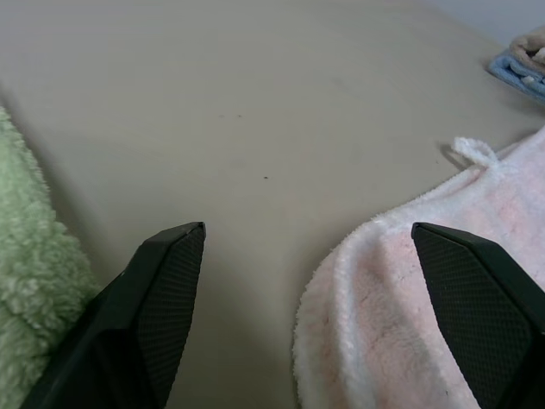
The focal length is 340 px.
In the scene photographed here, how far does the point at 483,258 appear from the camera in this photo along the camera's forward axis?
0.072m

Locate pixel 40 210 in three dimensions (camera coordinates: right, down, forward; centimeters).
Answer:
(-5.1, 0.1, 7.5)

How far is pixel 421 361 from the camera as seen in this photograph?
0.123 metres

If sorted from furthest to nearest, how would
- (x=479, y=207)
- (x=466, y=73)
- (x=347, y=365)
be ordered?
(x=466, y=73), (x=479, y=207), (x=347, y=365)

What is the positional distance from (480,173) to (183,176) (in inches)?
7.80

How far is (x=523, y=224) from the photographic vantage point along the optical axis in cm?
20.7

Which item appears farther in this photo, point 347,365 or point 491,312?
point 347,365

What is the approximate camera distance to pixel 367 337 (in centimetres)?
12.6

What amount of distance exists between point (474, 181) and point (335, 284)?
0.481ft

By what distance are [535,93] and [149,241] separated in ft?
1.585

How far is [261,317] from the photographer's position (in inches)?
4.96

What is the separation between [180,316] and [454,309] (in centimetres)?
6.5

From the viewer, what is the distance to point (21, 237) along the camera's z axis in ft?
0.218

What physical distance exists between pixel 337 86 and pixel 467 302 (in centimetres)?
23.5

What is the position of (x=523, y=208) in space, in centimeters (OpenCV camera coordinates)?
(16.2, 0.3, 21.7)

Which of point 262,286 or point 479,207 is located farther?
point 479,207

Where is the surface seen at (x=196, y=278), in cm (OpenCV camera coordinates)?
(-2.1, 2.0, 9.3)

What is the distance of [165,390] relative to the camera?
0.230 feet

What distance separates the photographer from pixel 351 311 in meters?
0.131

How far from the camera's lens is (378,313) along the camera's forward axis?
0.133m

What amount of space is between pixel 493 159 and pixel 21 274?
279mm

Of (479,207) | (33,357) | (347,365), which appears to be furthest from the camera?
(479,207)
